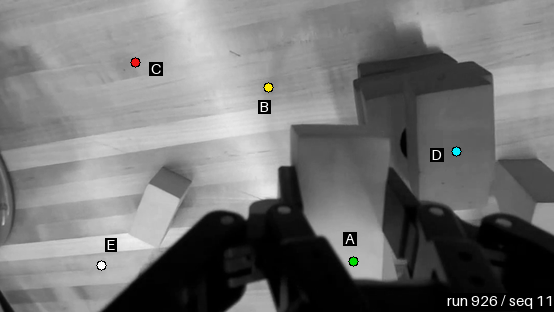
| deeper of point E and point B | point E |
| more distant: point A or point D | point D |
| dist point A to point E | 44.0 centimeters |
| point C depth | 36.5 centimeters |
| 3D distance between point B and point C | 13.2 centimeters |
